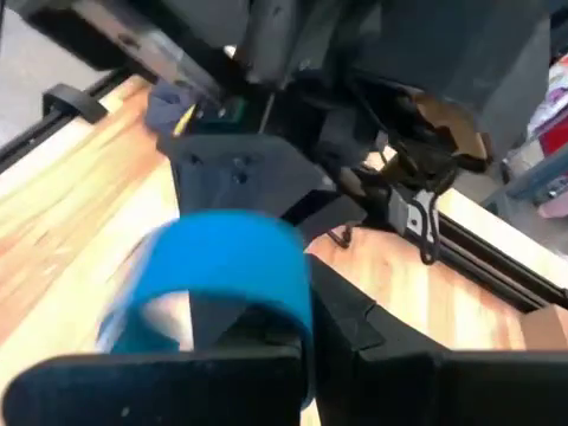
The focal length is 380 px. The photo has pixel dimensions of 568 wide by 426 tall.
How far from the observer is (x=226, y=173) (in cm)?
13.5

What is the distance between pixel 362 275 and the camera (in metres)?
0.451

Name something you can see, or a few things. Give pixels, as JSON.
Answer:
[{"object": "blue band", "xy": [224, 278]}]

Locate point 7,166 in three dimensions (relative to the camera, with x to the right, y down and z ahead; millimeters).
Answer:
(-243, -41, 324)

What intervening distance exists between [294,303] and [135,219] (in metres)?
0.312

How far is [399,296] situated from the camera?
18.02 inches

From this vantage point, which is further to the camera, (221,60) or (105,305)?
(105,305)

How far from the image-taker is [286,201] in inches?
5.23

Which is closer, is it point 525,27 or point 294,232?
point 525,27

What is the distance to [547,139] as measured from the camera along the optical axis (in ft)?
7.995

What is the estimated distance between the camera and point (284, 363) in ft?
0.120

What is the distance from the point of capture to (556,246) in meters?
2.506

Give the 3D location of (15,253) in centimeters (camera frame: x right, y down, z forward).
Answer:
(-20.8, 3.2, 28.6)

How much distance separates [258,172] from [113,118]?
13.64 inches

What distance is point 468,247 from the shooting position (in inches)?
22.09

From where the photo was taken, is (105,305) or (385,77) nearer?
(385,77)

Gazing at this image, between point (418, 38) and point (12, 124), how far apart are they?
1.452 metres

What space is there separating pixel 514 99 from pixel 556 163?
1.814m
